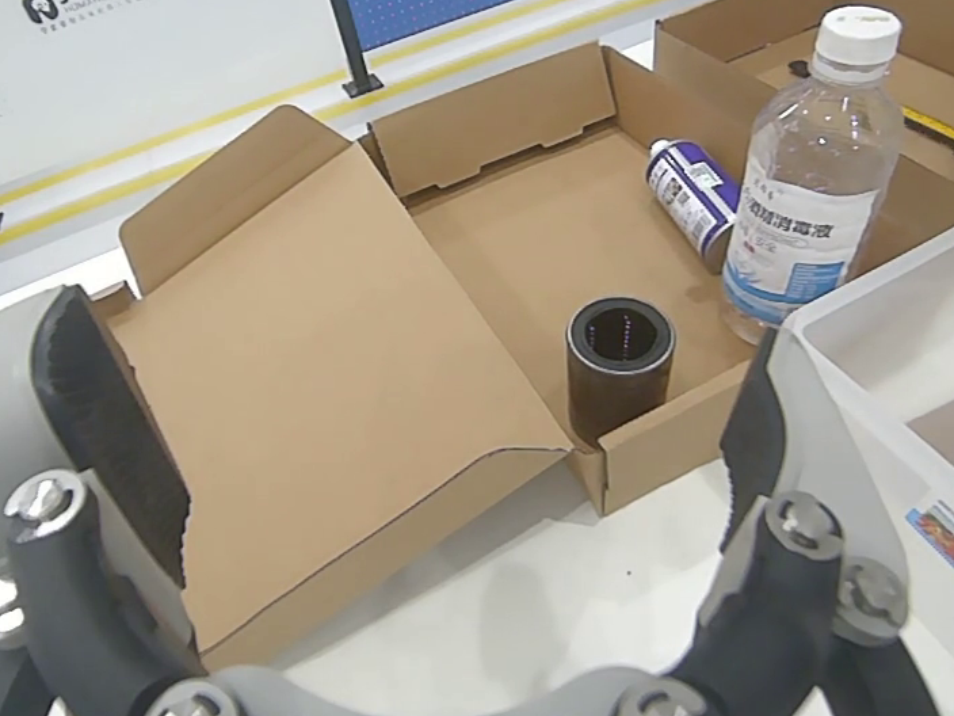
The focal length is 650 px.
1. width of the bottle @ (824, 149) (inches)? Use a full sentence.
The bottle @ (824, 149) measures 2.3 in across.
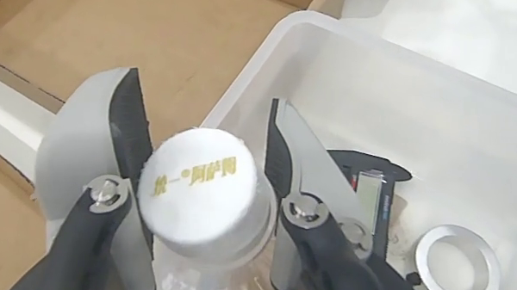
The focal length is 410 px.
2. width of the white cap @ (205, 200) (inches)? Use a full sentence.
The white cap @ (205, 200) measures 1.2 in across.
